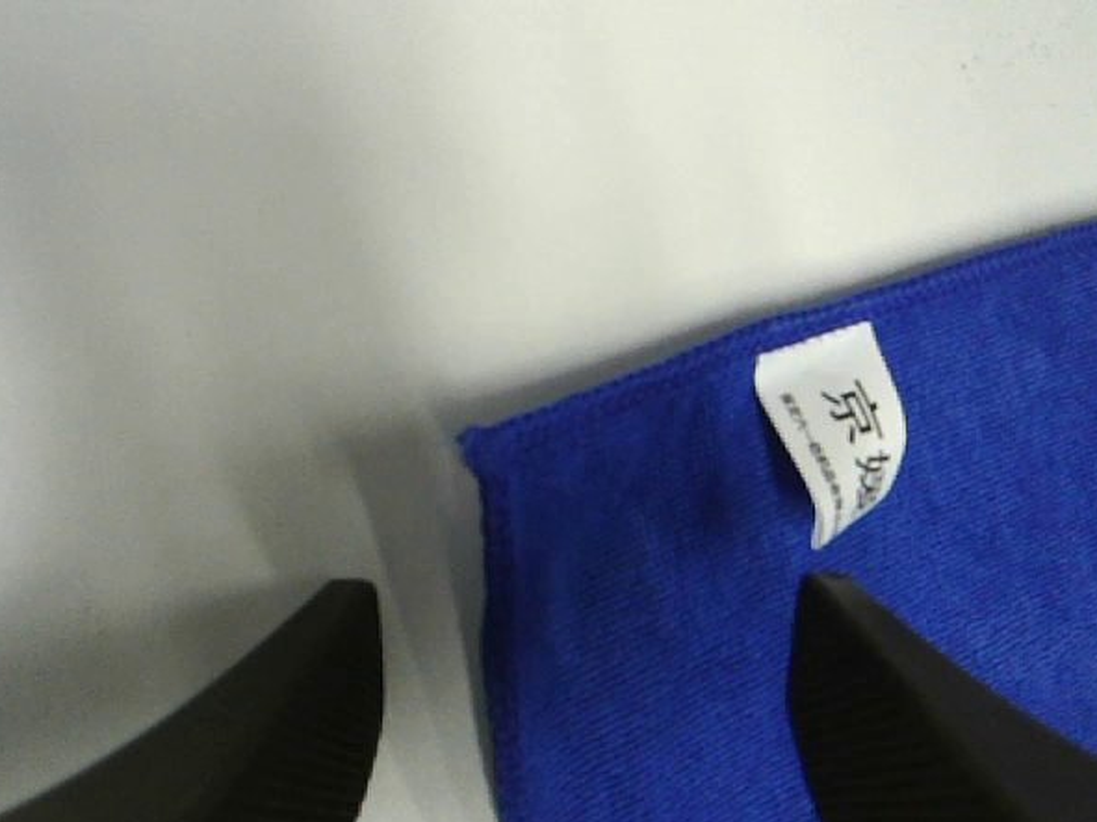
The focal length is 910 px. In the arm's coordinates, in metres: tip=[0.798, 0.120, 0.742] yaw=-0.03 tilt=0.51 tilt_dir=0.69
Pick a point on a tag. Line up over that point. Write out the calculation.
Tag: pixel (830, 399)
Going straight down, the gripper lands at: (541, 619)
Gap right in the image ≈ 0.051 m
Gap up in the image ≈ 0.033 m
Image right, in the arm's axes = (cos(yaw), sin(yaw)) = (cos(-0.03), sin(-0.03)) = (1.000, -0.030)
Image up, in the arm's axes = (-sin(yaw), cos(yaw)) = (0.030, 1.000)
Move = gap right · image right + gap up · image up = 0.051 · (1.000, -0.030) + 0.033 · (0.030, 1.000) = (0.052, 0.031) m
Goal = tip + move = (0.798, 0.120) + (0.052, 0.031) = (0.850, 0.151) m
Length of the move = √(0.052² + 0.031²) = 0.061 m
Already lined up (within 0.02 m)? 0.061 ≥ 0.02, so no
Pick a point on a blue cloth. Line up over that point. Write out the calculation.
Blue cloth: pixel (648, 509)
Going straight down, the gripper lands at: (541, 619)
Gap right in the image ≈ 0.020 m
Gap up in the image ≈ 0.015 m
Image right, in the arm's axes = (cos(yaw), sin(yaw)) = (cos(-0.03), sin(-0.03)) = (1.000, -0.030)
Image up, in the arm's axes = (-sin(yaw), cos(yaw)) = (0.030, 1.000)
Move = gap right · image right + gap up · image up = 0.020 · (1.000, -0.030) + 0.015 · (0.030, 1.000) = (0.020, 0.014) m
Goal = tip + move = (0.798, 0.120) + (0.020, 0.014) = (0.818, 0.134) m
Length of the move = √(0.020² + 0.014²) = 0.024 m
Already lined up (within 0.02 m)? 0.024 ≥ 0.02, so no
